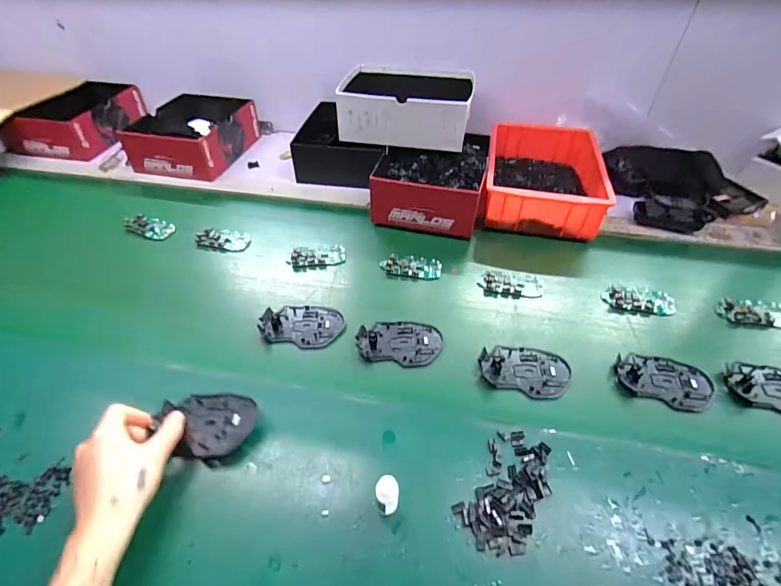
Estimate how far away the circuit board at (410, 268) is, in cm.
67.1
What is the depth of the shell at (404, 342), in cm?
56.5
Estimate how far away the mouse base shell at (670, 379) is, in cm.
52.4
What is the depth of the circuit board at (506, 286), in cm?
64.6
